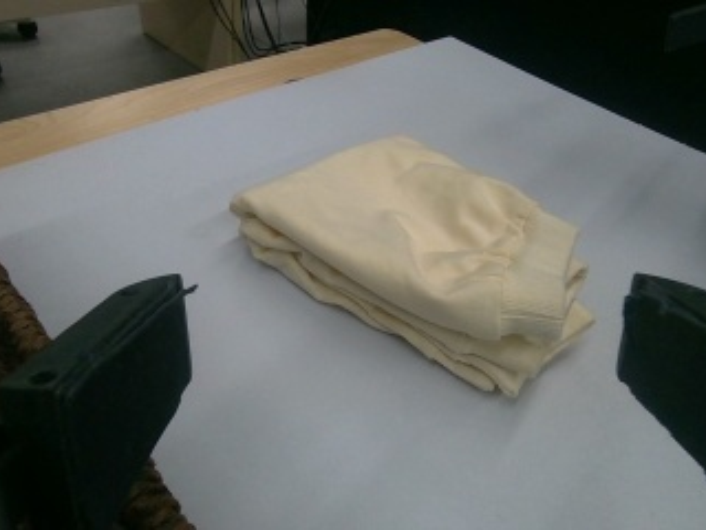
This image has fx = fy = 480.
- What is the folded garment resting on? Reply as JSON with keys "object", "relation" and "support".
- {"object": "folded garment", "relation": "on", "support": "table"}
- Check whether the distance from the camera to point (347,409) exceeds 100 millimeters. Reply YES or NO.
- YES
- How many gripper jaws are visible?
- Two jaws
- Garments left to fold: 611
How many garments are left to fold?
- There are 611 garments left to fold.
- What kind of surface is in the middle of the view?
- It is a tabletop with a smooth, pale grey-white covering.
